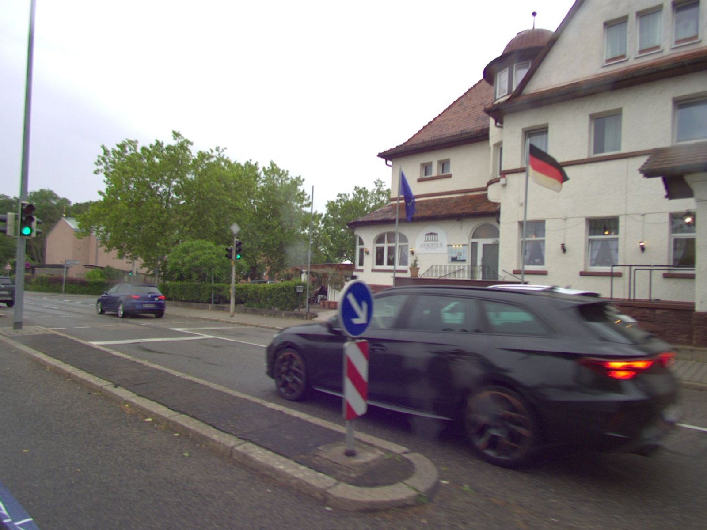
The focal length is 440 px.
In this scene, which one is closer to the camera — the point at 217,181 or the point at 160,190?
the point at 217,181

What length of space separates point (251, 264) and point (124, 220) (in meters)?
9.77

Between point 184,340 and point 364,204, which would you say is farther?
point 364,204

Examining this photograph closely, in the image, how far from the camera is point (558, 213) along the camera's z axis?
52.3 ft

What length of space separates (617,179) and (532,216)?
2.87 m

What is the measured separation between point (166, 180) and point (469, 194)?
60.4 ft

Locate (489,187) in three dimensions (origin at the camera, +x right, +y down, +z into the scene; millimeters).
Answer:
(5867, -3268, 19242)

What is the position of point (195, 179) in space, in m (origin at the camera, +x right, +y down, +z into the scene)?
(-11.78, -6.18, 32.31)

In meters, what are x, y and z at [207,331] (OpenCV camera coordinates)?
(-4.73, 2.10, 14.10)

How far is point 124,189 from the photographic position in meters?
27.2

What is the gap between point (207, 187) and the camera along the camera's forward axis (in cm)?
2888

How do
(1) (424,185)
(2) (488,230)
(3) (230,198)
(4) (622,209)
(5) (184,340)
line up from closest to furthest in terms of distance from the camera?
(5) (184,340)
(4) (622,209)
(2) (488,230)
(1) (424,185)
(3) (230,198)

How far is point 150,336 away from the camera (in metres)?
12.1

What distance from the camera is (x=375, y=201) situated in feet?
181

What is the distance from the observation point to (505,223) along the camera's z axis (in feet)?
56.7

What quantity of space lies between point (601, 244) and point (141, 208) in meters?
28.5

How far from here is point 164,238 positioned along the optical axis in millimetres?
27963

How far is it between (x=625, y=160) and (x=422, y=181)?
976cm

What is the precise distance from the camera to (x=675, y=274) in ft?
45.3

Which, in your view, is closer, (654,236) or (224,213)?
(654,236)

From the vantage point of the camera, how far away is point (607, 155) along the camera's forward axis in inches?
601

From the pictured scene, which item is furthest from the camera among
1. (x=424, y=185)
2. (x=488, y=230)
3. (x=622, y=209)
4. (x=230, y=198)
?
(x=230, y=198)

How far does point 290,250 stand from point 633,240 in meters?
25.5
